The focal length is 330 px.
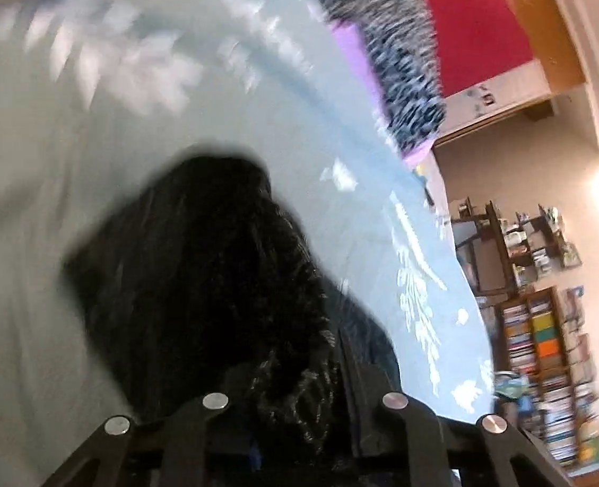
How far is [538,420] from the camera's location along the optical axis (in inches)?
63.78

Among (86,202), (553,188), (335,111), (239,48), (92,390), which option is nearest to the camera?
(92,390)

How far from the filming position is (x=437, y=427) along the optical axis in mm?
60

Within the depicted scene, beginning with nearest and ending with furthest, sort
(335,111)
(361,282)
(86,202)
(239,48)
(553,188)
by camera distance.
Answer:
(86,202) → (239,48) → (361,282) → (335,111) → (553,188)

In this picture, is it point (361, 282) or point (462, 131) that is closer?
point (361, 282)

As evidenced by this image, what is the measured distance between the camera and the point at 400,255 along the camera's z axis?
0.579 metres

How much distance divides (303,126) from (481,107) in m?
3.856

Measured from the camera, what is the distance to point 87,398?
110 mm

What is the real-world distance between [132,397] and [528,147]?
17.734ft

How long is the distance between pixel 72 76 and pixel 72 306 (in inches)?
5.79

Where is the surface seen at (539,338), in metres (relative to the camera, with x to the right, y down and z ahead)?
(2.004, 0.778, 2.106)

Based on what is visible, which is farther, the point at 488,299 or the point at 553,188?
the point at 553,188

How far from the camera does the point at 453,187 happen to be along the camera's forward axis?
14.412ft

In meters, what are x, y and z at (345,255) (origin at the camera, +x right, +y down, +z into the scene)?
(0.056, 0.015, 0.396)

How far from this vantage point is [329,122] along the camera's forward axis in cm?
46.3

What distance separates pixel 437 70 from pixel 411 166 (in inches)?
15.03

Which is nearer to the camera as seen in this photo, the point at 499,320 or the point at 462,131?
the point at 499,320

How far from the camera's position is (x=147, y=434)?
0.062 metres

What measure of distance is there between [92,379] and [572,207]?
4230mm

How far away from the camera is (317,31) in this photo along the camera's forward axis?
0.515m

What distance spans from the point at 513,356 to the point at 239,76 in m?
2.838

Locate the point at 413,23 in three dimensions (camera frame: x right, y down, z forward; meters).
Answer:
(0.391, -0.775, 0.903)

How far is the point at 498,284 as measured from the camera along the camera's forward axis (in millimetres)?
2782
